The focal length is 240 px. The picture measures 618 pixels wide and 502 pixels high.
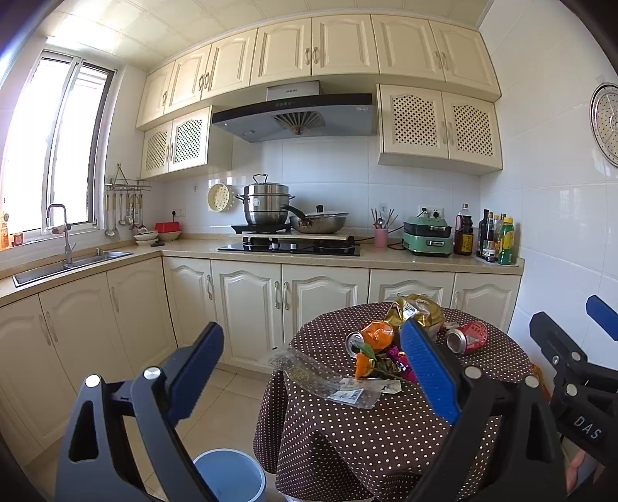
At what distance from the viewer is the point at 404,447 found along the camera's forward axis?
218 mm

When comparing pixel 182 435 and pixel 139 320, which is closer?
pixel 182 435

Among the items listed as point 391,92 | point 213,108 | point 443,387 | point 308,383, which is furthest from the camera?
point 213,108

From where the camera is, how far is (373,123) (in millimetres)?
1209

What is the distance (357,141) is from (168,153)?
1.379m

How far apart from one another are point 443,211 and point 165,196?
2.291 metres

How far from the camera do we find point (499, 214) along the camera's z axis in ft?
3.488

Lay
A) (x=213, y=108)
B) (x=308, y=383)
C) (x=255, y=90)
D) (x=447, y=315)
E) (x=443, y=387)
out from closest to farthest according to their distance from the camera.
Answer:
(x=443, y=387)
(x=308, y=383)
(x=447, y=315)
(x=255, y=90)
(x=213, y=108)

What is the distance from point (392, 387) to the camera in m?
0.345

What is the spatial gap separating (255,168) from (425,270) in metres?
1.338

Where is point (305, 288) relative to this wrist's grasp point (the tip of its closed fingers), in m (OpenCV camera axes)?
(-0.026, 0.106, 0.966)

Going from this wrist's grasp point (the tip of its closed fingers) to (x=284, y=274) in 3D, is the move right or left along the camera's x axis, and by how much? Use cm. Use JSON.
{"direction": "left", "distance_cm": 12.7}

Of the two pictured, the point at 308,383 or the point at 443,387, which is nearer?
the point at 443,387

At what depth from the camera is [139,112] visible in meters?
1.309

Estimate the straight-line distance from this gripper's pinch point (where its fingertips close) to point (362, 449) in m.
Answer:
0.247

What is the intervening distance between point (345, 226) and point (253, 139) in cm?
92.0

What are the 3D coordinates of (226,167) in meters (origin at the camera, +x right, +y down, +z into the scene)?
(-0.631, -0.676, 1.602)

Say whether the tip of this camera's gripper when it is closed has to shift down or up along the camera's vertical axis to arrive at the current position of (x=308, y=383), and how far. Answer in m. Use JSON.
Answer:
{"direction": "down", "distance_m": 0.176}

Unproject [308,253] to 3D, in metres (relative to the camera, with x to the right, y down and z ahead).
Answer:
(-0.014, -0.024, 1.139)

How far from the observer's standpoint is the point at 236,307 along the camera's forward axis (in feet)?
3.963

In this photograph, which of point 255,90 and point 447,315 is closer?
point 447,315

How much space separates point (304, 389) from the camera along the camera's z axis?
0.353m

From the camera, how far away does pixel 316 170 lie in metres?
1.536

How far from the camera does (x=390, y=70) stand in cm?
92.0

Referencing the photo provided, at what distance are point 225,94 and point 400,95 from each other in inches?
41.23

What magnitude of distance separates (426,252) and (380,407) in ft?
3.048

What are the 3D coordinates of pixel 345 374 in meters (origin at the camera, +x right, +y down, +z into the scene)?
(0.060, 0.209, 0.387)
